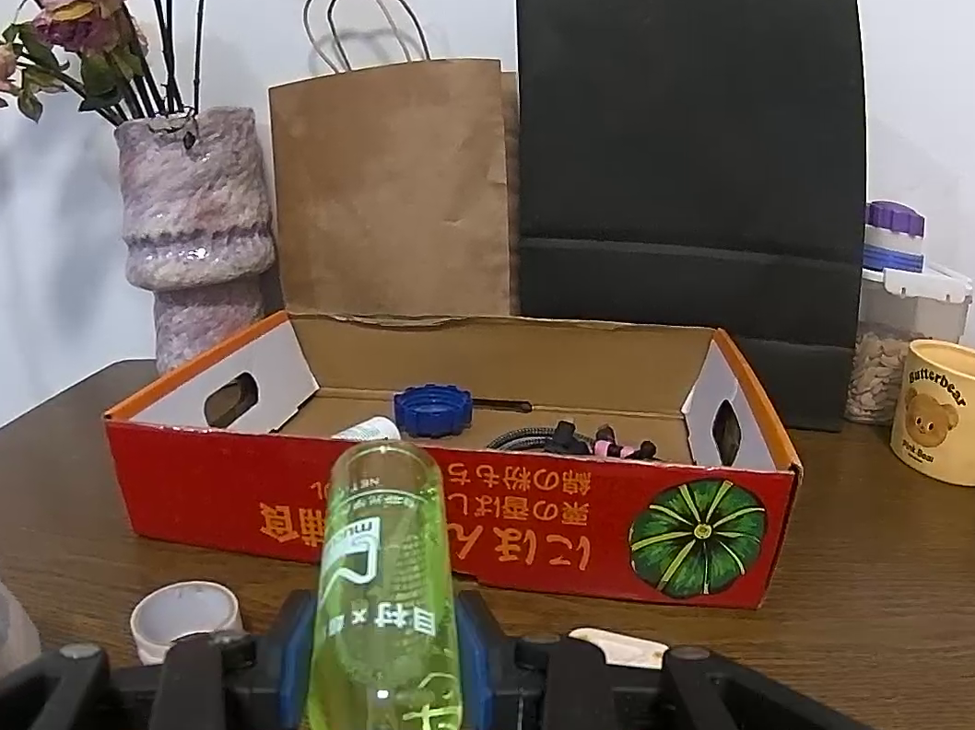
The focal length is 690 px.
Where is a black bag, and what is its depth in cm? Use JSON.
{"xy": [693, 114], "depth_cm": 39.1}
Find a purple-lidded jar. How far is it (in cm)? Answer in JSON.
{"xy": [892, 226], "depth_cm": 37.7}
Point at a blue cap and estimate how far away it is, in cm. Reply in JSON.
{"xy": [431, 409], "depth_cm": 46.0}
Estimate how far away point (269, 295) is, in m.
0.618
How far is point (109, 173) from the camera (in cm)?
65.1
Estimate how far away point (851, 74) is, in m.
0.336
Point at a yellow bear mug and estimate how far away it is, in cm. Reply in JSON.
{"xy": [964, 397], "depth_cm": 32.6}
